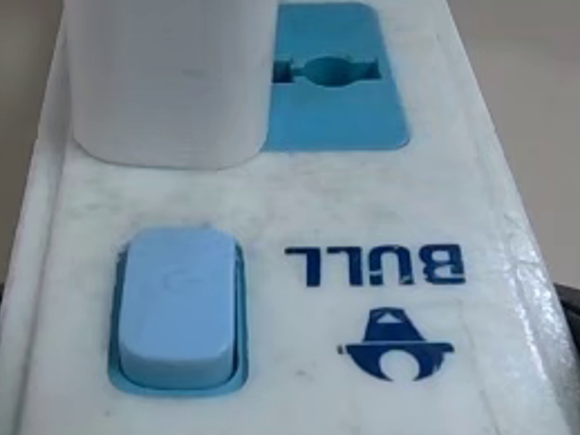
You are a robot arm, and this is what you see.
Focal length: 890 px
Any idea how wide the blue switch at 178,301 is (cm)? 1.1 centimeters
